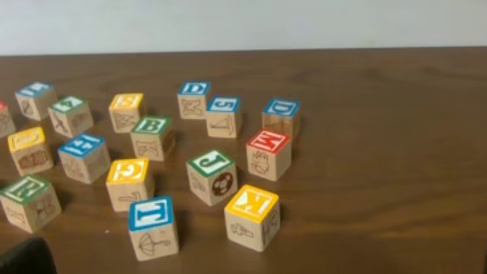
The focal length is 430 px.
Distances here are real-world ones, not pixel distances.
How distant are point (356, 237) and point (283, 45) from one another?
1.171 feet

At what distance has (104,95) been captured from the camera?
52.9 cm

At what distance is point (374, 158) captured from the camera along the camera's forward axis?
0.39 m

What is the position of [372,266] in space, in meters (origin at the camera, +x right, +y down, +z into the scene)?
(0.088, 0.088, 0.294)

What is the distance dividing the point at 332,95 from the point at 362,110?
1.71 inches

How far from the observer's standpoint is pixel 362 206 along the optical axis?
34.2cm

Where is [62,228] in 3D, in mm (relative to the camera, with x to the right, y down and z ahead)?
(-141, 71, 347)

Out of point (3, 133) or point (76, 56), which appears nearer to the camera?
point (3, 133)

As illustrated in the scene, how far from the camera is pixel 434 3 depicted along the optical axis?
21.75 inches

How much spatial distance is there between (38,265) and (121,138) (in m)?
0.37

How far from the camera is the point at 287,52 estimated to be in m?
0.60

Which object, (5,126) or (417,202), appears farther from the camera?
(5,126)

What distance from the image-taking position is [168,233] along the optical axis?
0.30 m

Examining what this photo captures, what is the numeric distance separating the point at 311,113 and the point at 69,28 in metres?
0.39

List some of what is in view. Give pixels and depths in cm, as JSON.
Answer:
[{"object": "yellow cube", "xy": [251, 217], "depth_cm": 30.0}]

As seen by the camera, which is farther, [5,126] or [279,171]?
[5,126]

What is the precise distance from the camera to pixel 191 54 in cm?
62.0

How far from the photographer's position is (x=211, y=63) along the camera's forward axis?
23.18 inches
